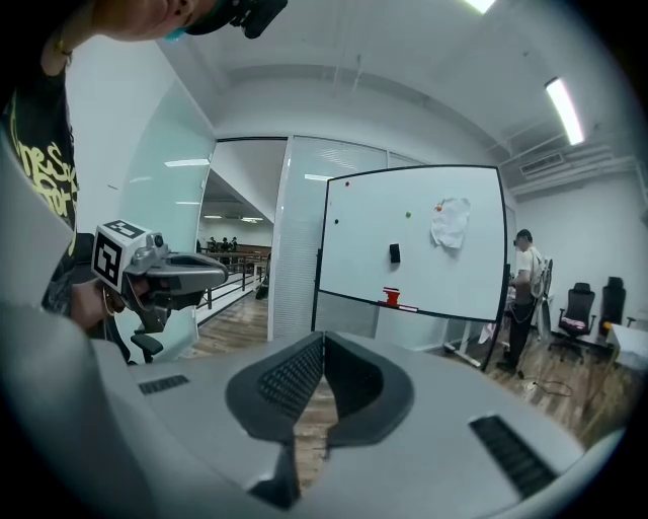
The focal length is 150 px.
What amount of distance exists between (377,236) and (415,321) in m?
1.178

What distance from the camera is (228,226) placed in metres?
3.732

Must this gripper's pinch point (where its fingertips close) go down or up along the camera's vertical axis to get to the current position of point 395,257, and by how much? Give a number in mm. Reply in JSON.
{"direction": "up", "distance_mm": 44}

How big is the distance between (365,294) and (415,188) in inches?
28.39

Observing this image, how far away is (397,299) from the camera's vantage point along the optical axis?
79.6cm

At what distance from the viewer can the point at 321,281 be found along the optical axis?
3.617 ft

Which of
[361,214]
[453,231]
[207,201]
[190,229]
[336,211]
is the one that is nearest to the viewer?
[453,231]

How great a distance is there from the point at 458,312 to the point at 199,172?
242.9 cm

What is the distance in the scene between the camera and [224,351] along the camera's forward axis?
4.013 ft

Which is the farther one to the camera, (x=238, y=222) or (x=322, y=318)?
(x=238, y=222)

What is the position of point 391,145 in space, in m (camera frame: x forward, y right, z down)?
(1.534, 0.847, -1.362)

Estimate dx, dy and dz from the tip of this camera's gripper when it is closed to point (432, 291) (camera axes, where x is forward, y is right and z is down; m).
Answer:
(0.587, 0.592, 0.132)

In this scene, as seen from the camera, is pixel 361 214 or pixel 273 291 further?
pixel 273 291

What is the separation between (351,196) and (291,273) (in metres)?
0.828

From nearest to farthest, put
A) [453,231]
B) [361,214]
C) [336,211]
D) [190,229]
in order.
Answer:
[453,231]
[361,214]
[336,211]
[190,229]

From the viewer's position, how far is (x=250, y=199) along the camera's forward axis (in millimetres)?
3309

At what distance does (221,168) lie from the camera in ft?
7.435

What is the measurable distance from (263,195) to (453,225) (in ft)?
11.826

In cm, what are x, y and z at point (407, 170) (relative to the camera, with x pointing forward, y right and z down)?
(81.8, 54.0, -54.3)

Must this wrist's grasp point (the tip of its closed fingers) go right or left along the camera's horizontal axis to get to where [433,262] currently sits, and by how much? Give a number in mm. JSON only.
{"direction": "right", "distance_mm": 603}

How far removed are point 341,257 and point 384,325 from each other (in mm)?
939

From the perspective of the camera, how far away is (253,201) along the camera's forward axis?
11.092ft

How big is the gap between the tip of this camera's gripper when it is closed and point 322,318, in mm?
1392

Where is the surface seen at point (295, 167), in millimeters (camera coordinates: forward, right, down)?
(1429, -279, -914)

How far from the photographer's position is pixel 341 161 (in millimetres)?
1469

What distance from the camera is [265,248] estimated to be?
3782 mm

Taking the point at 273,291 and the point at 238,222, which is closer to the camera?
the point at 273,291
